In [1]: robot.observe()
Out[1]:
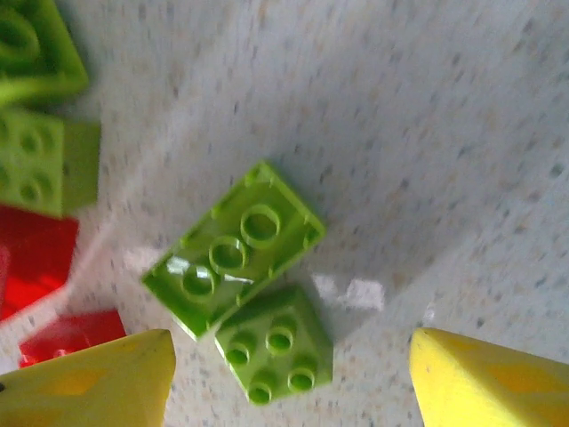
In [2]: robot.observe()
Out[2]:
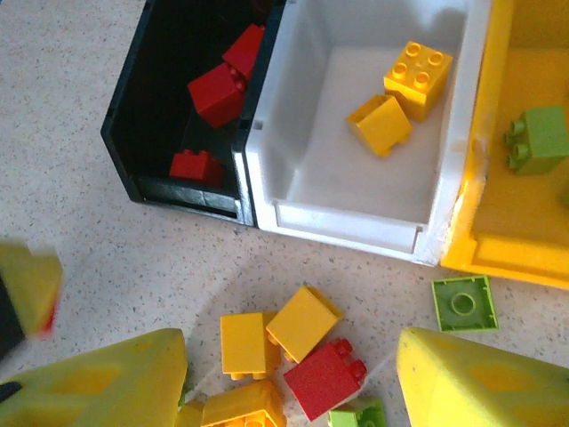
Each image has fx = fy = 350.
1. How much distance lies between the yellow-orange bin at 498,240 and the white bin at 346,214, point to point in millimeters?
84
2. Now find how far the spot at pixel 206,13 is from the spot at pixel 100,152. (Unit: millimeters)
175
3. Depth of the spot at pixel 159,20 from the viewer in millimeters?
273
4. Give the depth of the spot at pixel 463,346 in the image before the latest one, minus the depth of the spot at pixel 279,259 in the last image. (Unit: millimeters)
-194
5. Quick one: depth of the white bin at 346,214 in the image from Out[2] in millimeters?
219
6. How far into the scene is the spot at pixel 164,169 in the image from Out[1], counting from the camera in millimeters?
127
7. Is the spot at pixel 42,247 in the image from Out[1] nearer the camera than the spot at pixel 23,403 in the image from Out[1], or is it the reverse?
spot at pixel 23,403 in the image from Out[1]
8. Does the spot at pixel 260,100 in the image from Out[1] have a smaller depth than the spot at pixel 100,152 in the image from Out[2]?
Yes.
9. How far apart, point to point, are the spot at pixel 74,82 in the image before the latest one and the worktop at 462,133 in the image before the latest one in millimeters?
127
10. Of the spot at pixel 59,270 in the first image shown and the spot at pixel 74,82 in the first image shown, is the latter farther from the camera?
No.
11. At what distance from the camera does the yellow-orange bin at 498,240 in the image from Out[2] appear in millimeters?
187
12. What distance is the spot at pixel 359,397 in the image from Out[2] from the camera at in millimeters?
231
